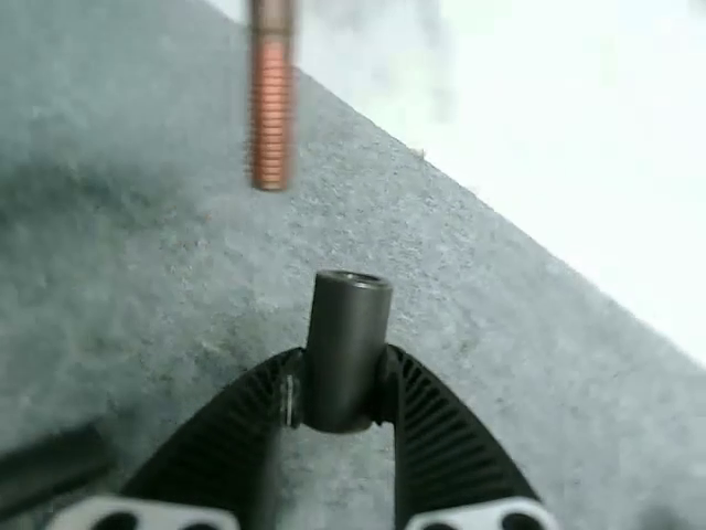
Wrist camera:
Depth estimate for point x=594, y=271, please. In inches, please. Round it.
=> 17 in.
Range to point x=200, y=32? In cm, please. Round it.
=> 50 cm.
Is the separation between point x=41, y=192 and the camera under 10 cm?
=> No.
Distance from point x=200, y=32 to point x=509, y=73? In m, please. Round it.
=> 0.31 m.
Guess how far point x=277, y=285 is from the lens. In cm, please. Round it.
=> 27 cm.
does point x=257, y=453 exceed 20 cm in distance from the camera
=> No.
